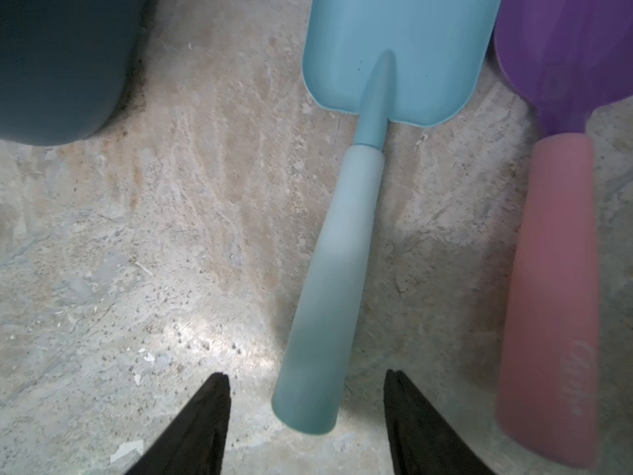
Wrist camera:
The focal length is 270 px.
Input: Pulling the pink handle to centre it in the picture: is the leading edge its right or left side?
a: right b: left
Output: b: left
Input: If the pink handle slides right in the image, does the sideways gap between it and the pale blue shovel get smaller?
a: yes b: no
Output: b: no
